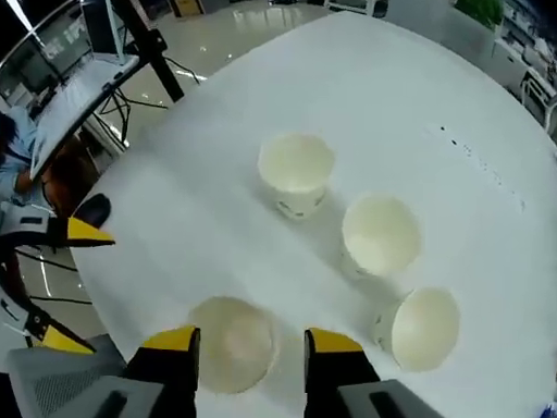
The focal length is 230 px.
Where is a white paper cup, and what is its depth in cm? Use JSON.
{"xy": [296, 162], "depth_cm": 20.8}
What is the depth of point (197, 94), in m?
0.42
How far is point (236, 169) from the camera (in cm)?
31.4
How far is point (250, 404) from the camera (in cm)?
19.0
